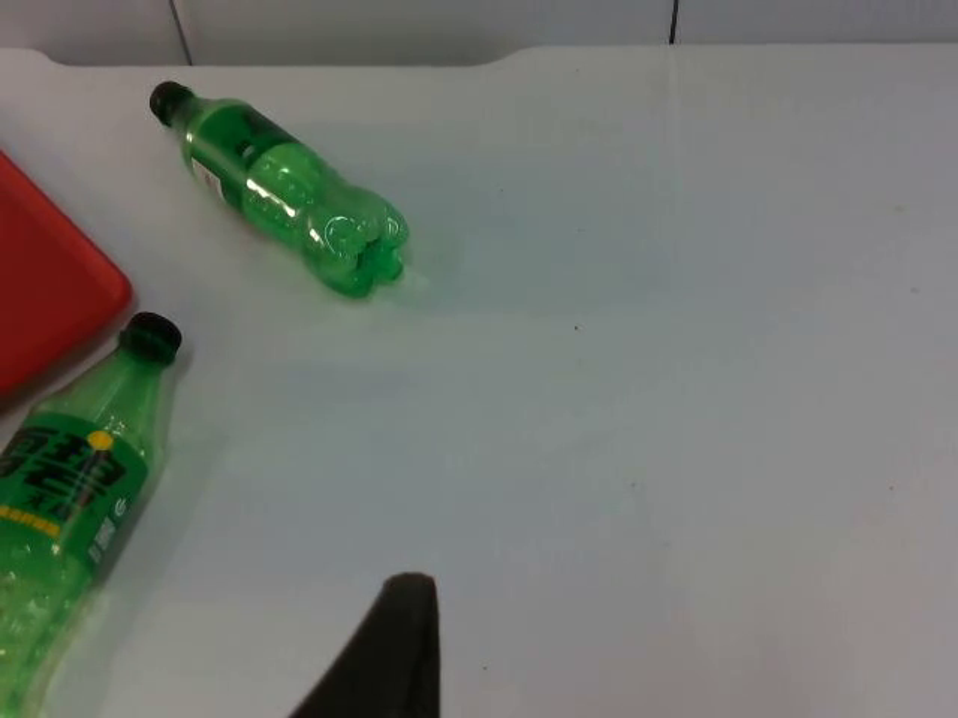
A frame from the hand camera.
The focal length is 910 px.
[request] Suppose the black cap at (151, 335) stays put and the green bottle at (348, 232) gets nudged away from it. Seen from the camera, does the green bottle at (348, 232) slide right or left?
[reply] right
[request] The arm sets a ruler down so it separates the green bottle at (348, 232) from the black cap at (151, 335). Which side of the ruler is the green bottle at (348, 232) on in the image, left or right?
[reply] right
